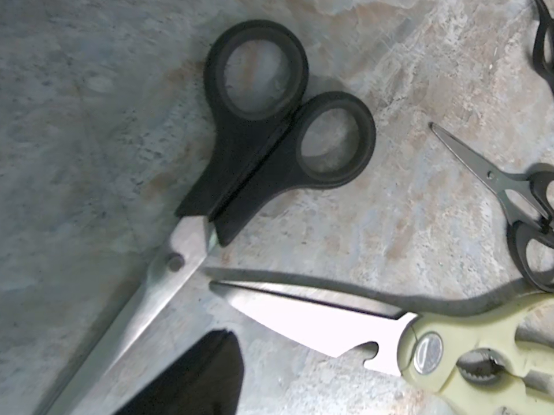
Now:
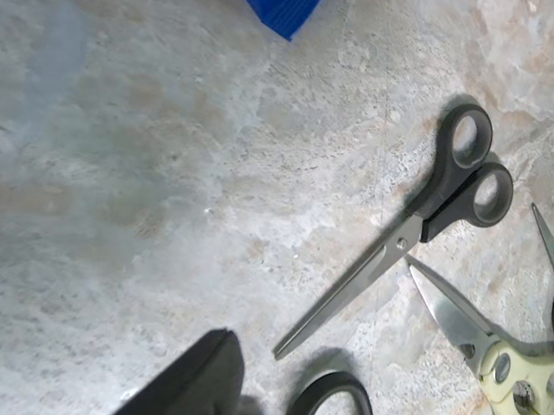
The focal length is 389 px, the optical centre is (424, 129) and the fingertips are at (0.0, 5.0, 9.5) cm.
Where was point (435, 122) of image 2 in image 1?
[193, 68]
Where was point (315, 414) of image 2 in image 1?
out of view
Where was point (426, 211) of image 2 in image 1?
[206, 204]
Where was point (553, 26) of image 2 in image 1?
out of view
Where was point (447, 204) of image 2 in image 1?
[249, 179]
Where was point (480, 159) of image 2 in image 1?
[292, 97]
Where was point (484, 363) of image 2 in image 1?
[400, 356]
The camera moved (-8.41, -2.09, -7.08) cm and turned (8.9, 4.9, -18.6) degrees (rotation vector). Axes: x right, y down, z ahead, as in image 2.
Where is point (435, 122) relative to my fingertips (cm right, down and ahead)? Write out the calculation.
Same point in image 1: (193, 68)
Lens distortion: small
Without the rotation = (193, 68) rotated by (-8.9, -4.9, 18.6) degrees = (177, 49)
Disparity in x = 177 − 435 = -258 px
Pixels from centre = 177 − 424 = -247 px
Depth = (focal length × move right − pixels from centre × move ahead) ÷ disparity = (389 × (-8.41) − (-247) × (-7.08)) ÷ (-258) = (-3271.49 − 1748.76) ÷ (-258) = -5020.25 ÷ (-258) = 19.5 cm
Right of the camera = (x − centre x) × depth ÷ focal length = (435 − 424) × 19.5 ÷ 389 = 0.6 cm
Down from the camera = (y − centre y) × depth ÷ focal length = (122 − 129) × 19.5 ÷ 389 = -0.4 cm
From the fingertips = (right, down, depth) − fingertips = (0.6, -0.4, 19.5) − (0.0, 5.0, 9.5) = (0.6, -5.4, 10.0) cm
Would closing now pinch that exact spot? no
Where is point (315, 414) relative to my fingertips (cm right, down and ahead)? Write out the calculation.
Same point in image 1: out of view, so can't triangulate
Depth ≈ 14.9 cm
Right of the camera ≈ -4.2 cm
Down from the camera ≈ 10.2 cm
From the fingertips = (right, down, depth) − fingertips = (-4.2, 10.2, 14.9) − (0.0, 5.0, 9.5) = (-4.2, 5.2, 5.4) cm
Would closing now pinch that exact spot? no
